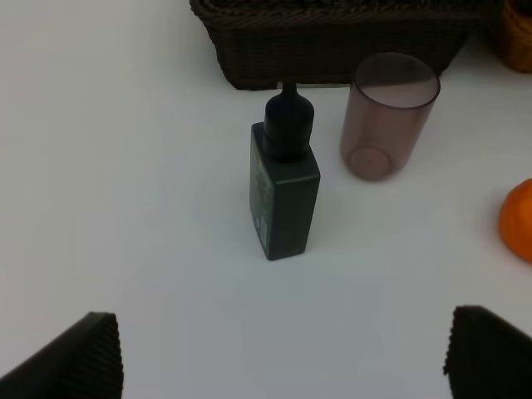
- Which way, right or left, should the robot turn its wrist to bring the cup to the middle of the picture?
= right
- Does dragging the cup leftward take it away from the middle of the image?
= no
